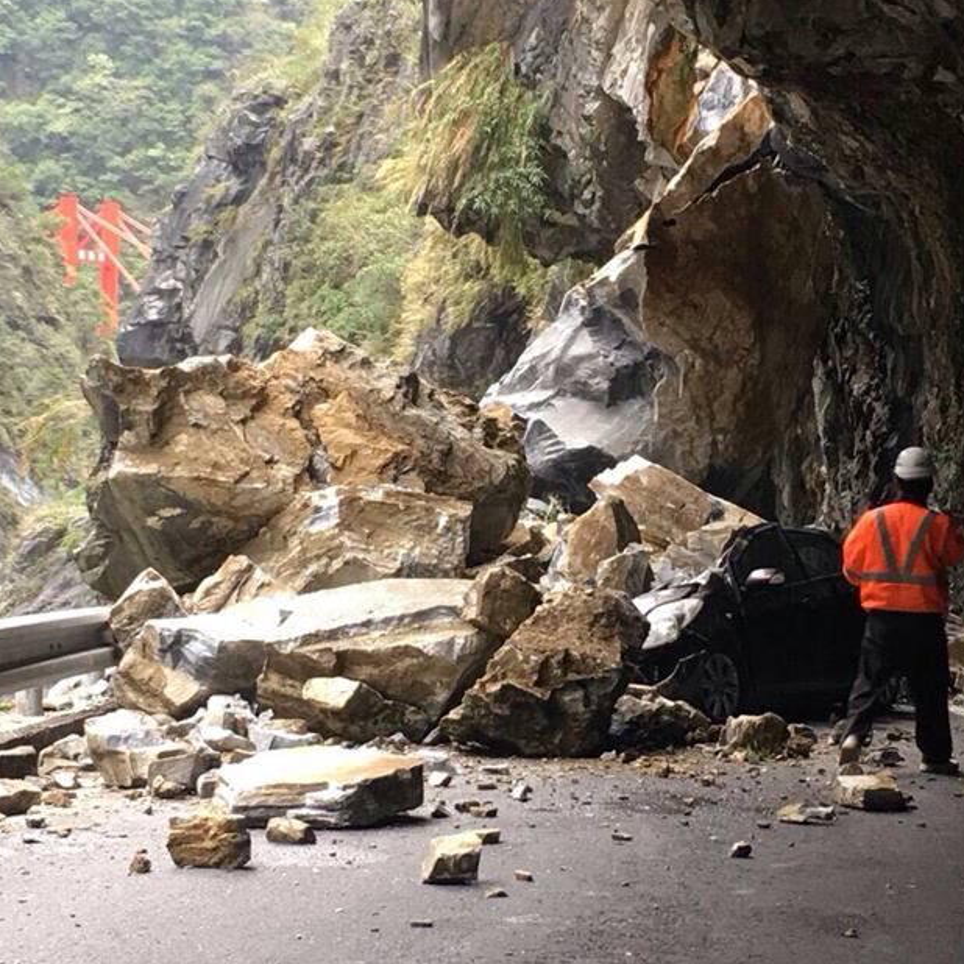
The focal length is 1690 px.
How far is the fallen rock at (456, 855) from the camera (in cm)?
601.2
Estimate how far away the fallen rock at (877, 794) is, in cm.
794.9
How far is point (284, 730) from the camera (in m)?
8.727
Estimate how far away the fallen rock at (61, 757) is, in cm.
831.2
